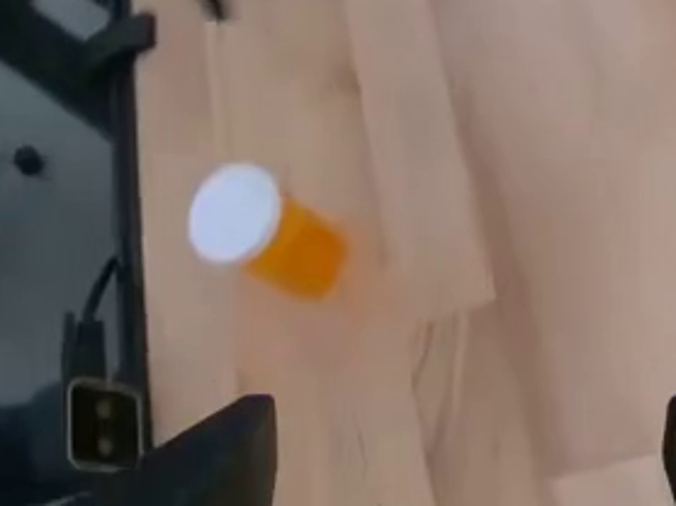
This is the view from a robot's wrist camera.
Q1. How wide should I open the fingers to get around the white-capped orange medicine bottle, in mm?
A1. 38

Q2. Determine the length of the white-capped orange medicine bottle. [mm]
A2. 74

Q3. Depth to the white-capped orange medicine bottle, please. [mm]
A3. 327

